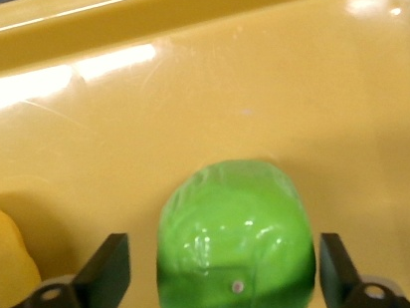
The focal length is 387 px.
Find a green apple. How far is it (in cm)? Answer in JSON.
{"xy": [234, 265], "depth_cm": 12.9}
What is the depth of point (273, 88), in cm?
20.3
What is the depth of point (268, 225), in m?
0.133
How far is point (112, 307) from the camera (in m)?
0.138
